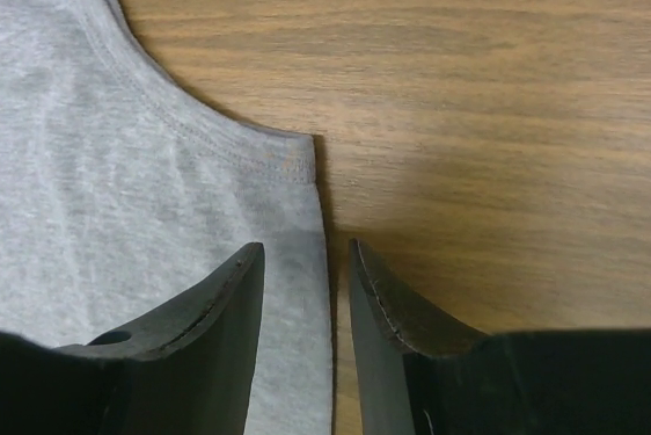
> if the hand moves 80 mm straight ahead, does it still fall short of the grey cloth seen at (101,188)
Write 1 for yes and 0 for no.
0
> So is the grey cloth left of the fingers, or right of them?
Left.
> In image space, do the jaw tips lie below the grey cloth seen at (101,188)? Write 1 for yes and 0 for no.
1.
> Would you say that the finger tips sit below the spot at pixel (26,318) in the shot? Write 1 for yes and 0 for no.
0.
